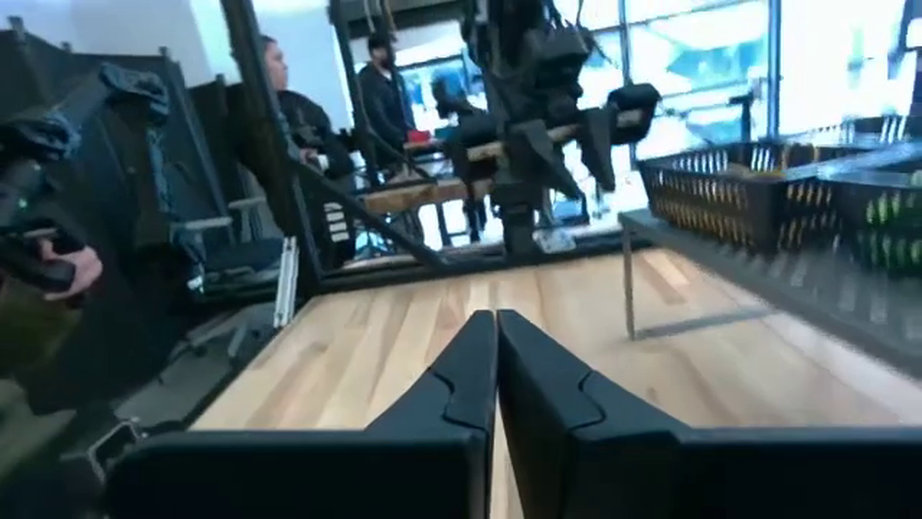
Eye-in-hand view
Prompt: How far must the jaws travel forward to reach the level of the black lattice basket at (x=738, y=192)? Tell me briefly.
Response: 19.3 centimeters more.

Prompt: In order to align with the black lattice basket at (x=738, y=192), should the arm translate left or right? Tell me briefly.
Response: The black lattice basket at (x=738, y=192)? right.

